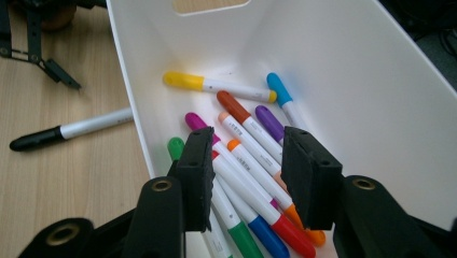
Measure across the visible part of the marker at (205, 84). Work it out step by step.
Physical size ≈ 13.6 cm
Endpoints: (163, 77), (276, 97)
Apparent size = sqrt((276 - 163)^2 + (97 - 77)^2) = 115 px
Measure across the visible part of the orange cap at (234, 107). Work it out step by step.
Physical size ≈ 4.6 cm
Endpoints: (218, 91), (245, 119)
Apparent size = sqrt((245 - 218)^2 + (119 - 91)^2) = 39 px
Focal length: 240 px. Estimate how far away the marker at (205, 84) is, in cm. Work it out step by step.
Distance = focal length * physical size / apparent size = 240 * 13.6 / 115 = 28.4 cm
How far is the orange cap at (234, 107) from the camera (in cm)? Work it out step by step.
Distance = focal length * physical size / apparent size = 240 * 4.6 / 39 = 28.3 cm
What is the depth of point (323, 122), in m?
0.26
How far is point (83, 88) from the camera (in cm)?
27.8
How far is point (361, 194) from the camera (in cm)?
6.4
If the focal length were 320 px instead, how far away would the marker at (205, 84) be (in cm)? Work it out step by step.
Distance = focal length * physical size / apparent size = 320 * 13.6 / 115 = 37.8 cm
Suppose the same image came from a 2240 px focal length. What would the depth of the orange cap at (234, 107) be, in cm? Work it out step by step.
Distance = focal length * physical size / apparent size = 2240 * 4.6 / 39 = 264.2 cm
